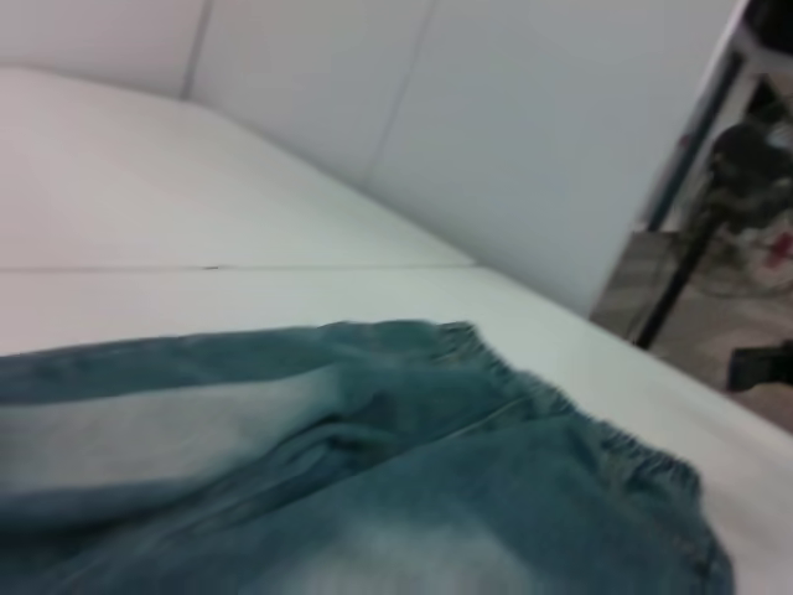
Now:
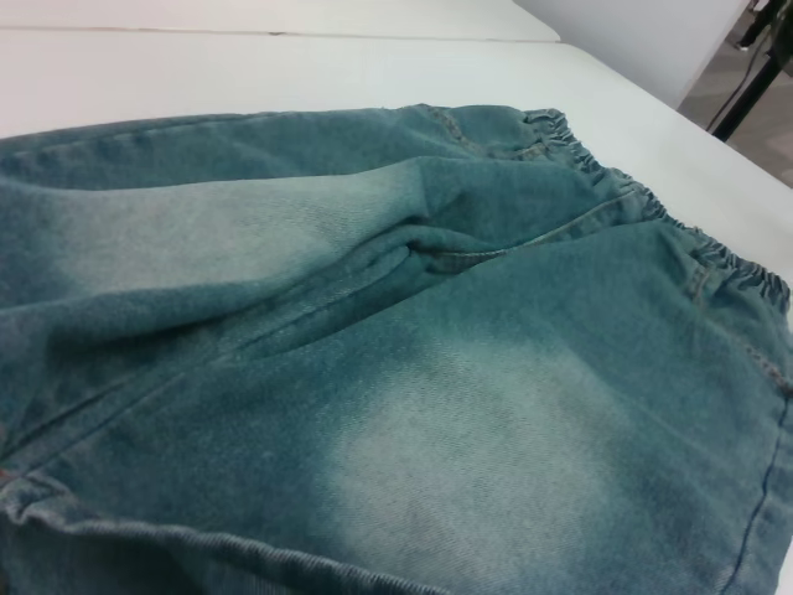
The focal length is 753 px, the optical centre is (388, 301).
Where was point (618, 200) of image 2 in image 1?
[527, 398]
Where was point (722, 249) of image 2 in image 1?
[630, 441]
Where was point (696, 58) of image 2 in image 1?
[596, 277]
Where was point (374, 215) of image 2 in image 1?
[296, 414]
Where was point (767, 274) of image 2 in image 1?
[675, 461]
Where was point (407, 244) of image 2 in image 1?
[327, 441]
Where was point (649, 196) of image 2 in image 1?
[558, 394]
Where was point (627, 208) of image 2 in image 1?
[536, 405]
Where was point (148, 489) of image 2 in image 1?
out of view
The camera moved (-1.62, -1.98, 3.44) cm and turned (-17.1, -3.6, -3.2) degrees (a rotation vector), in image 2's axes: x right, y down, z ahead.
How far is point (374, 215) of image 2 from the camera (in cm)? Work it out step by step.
In image 1: (296, 414)
Lens distortion: small
With the camera's turn undone = (296, 414) rotated by (17.1, 3.6, 3.2) degrees = (344, 184)
Parallax in y = 184 − 215 = -31 px
Pixels from centre = 184 − 301 = -117 px
Depth = (focal length × move down − pixels from centre × move ahead) / parallax = (753 × (-1.98) − (-117) × 3.44) / (-31) = (-1490.94 − (-402.48)) / (-31) = -1088.46 / (-31) = 35.1 cm
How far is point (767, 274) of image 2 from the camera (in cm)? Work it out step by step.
In image 1: (675, 461)
Lens distortion: small
With the camera's turn undone = (675, 461) rotated by (17.1, 3.6, 3.2) degrees = (721, 252)
Parallax in x = 721 − 767 = -46 px
Pixels from centre = 721 − 388 = 333 px
Depth = (focal length × move right − pixels from centre × move ahead) / parallax = (753 × (-1.62) − 333 × 3.44) / (-46) = (-1219.86 − 1145.52) / (-46) = -2365.38 / (-46) = 51.4 cm
